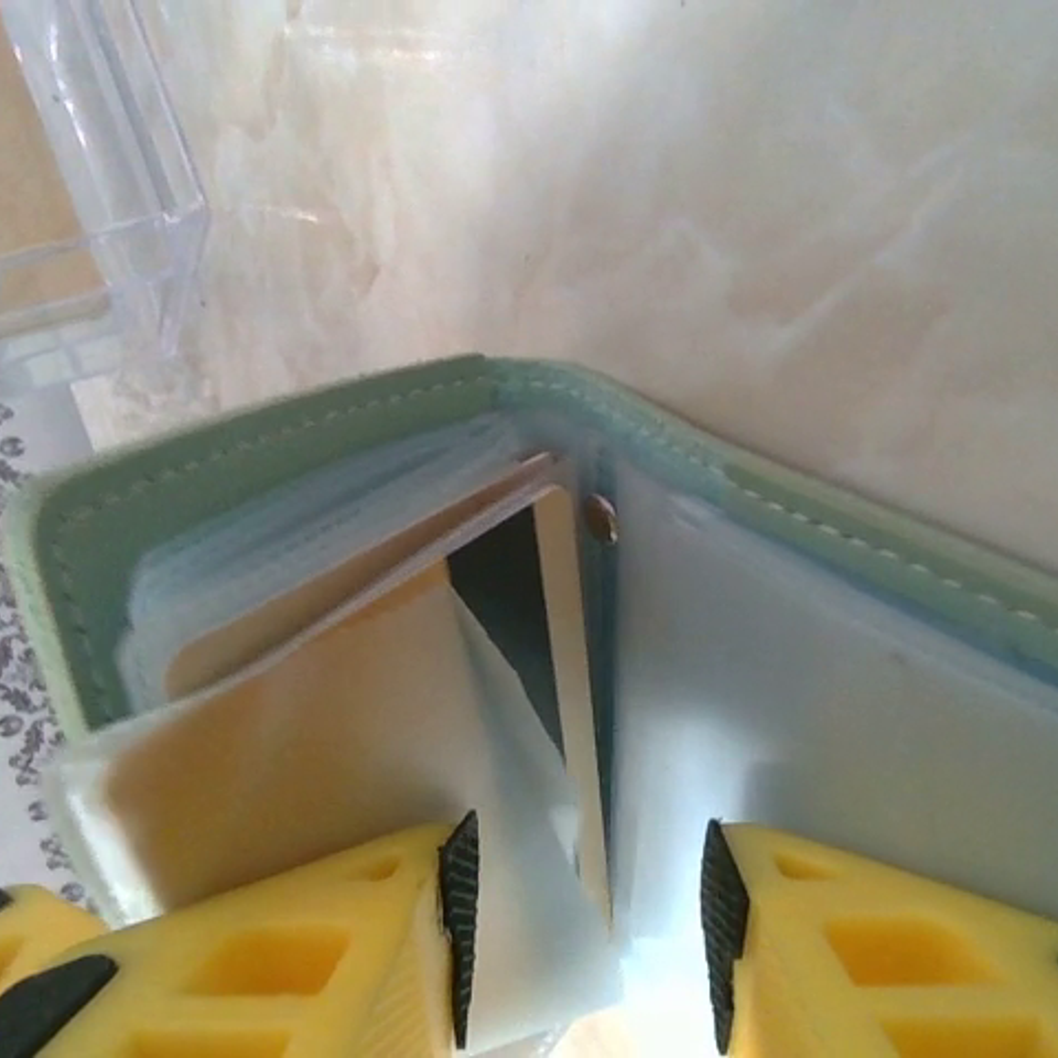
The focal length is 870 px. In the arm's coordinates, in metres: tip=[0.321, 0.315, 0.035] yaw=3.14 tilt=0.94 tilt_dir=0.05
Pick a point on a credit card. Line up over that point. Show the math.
Credit card: at (576, 662)
Spot straight below the gripper: (702, 799)
Error right in the picture ≈ -0.015 m
Error up in the picture ≈ 0.014 m
Picture right, in the arm's axes = (cos(yaw), sin(yaw)) = (cos(3.14), sin(3.14)) = (-1.000, 0.002)
Picture up, in the arm's axes = (-sin(yaw), cos(yaw)) = (-0.002, -1.000)
Move = error right * picture right + error up * picture up = -0.015 * (-1.000, 0.002) + 0.014 * (-0.002, -1.000) = (0.015, -0.014) m
Goal = tip + move = (0.321, 0.315) + (0.015, -0.014) = (0.336, 0.301) m
Distance to move = sqrt(0.015^2 + (-0.014)^2) = 0.021 m
Already lined up (within 0.02 m)? 0.021 >= 0.02, so no
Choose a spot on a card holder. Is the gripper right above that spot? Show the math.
Card holder: at (937, 607)
Spot straight below the gripper: (702, 799)
Error right in the picture ≈ 0.020 m
Error up in the picture ≈ 0.035 m
Picture right, in the arm's axes = (cos(yaw), sin(yaw)) = (cos(3.14), sin(3.14)) = (-1.000, 0.002)
Picture up, in the arm's axes = (-sin(yaw), cos(yaw)) = (-0.002, -1.000)
Move = error right * picture right + error up * picture up = 0.020 * (-1.000, 0.002) + 0.035 * (-0.002, -1.000) = (-0.020, -0.035) m
Goal = tip + move = (0.321, 0.315) + (-0.020, -0.035) = (0.301, 0.280) m
Distance to move = sqrt((-0.020)^2 + (-0.035)^2) = 0.040 m
Lined up (within 0.02 m)? 0.040 >= 0.02, so no
